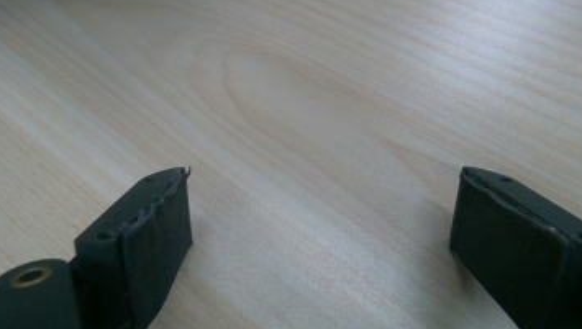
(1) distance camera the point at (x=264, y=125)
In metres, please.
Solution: I'd estimate 0.127 m.
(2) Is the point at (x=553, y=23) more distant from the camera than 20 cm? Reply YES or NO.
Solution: NO
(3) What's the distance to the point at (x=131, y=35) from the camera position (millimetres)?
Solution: That's 149 mm.
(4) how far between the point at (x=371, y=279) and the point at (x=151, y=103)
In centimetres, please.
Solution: Just about 9.8 cm.
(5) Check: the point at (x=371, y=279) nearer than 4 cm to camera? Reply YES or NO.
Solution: NO
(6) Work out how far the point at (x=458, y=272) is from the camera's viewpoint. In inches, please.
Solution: About 4.0 in from the camera.
